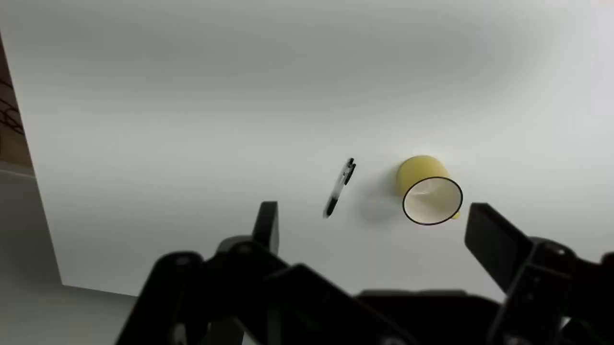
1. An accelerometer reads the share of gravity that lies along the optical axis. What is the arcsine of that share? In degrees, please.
58°
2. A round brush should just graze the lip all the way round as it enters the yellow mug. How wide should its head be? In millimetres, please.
84 mm
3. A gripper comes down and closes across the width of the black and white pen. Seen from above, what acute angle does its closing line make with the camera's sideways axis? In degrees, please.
17°
